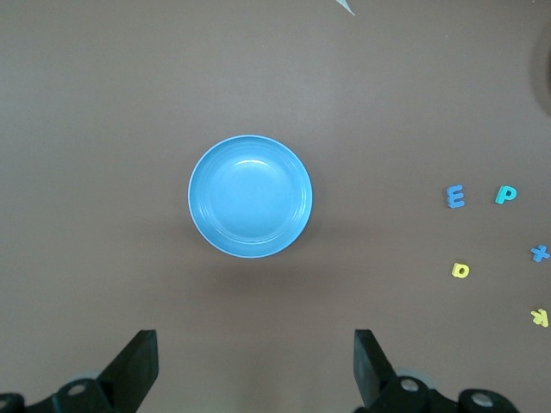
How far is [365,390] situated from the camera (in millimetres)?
127

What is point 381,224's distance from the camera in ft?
1.850

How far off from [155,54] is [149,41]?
2.1 cm

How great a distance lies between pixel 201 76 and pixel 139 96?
0.104m

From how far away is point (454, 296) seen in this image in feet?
1.921

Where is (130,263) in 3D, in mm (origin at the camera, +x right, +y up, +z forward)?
(-249, -98, 573)

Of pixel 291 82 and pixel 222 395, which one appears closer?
pixel 291 82

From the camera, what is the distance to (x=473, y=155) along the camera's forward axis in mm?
547

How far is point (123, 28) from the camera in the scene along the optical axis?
0.515 meters

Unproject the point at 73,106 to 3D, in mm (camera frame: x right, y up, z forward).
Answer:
(-321, 159, 532)

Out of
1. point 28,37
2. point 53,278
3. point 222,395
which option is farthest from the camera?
point 222,395

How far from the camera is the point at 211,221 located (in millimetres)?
549

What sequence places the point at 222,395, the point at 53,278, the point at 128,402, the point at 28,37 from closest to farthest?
the point at 128,402 → the point at 28,37 → the point at 53,278 → the point at 222,395

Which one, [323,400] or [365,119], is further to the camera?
[323,400]

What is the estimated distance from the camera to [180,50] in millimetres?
520

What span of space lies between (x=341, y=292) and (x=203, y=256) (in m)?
0.248

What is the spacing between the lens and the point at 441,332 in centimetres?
59.6

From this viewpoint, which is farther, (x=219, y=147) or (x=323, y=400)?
(x=323, y=400)

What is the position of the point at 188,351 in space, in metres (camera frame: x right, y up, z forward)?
(-0.158, -0.262, 0.599)

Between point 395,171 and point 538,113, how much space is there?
247 mm

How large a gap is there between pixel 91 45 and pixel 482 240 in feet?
2.343

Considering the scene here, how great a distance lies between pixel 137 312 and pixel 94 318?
0.258 ft

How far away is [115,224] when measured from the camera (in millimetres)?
562
